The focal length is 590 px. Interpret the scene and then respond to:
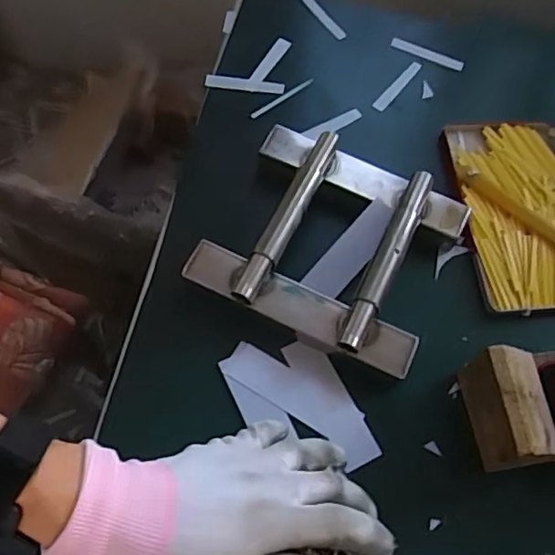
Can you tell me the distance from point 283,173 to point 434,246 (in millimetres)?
151

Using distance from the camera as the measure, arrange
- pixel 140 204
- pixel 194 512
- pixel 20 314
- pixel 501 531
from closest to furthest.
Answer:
pixel 194 512 < pixel 501 531 < pixel 20 314 < pixel 140 204

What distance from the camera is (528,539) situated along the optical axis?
17.05 inches

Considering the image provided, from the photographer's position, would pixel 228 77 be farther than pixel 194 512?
Yes

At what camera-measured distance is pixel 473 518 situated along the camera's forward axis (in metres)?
0.44

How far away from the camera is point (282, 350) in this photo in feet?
1.59

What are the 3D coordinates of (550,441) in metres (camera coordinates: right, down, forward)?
(0.200, 0.120, 0.431)

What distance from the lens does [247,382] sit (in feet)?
1.55

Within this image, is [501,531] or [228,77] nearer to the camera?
[501,531]

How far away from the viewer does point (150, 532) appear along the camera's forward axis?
270 millimetres

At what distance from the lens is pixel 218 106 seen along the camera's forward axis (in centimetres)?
59.8

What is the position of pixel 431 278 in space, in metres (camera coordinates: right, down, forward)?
(0.135, 0.001, 0.517)

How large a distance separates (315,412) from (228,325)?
0.332ft

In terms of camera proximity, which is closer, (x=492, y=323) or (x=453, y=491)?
(x=453, y=491)

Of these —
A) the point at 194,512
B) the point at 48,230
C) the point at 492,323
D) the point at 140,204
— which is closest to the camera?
the point at 194,512

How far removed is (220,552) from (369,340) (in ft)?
0.77

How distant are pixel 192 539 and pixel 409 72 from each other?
1.708 ft

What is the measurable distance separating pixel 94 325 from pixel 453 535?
805 mm

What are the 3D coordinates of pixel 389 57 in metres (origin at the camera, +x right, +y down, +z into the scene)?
(0.120, -0.237, 0.632)

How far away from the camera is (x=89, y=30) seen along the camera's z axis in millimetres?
1422

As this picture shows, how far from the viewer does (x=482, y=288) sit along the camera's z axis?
1.728 ft

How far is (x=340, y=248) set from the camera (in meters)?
0.51

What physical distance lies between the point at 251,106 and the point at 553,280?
330 millimetres
